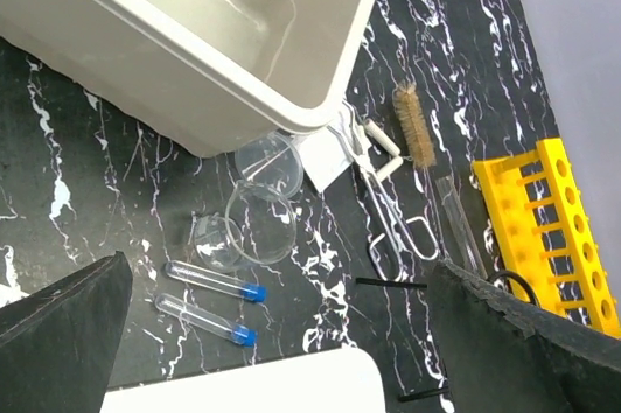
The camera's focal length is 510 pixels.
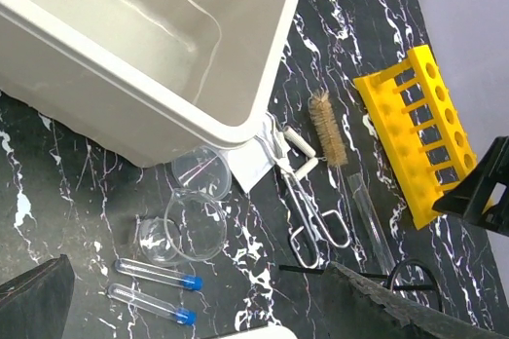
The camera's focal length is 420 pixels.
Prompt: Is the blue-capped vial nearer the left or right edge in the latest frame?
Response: left

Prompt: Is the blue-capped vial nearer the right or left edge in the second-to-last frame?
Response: left

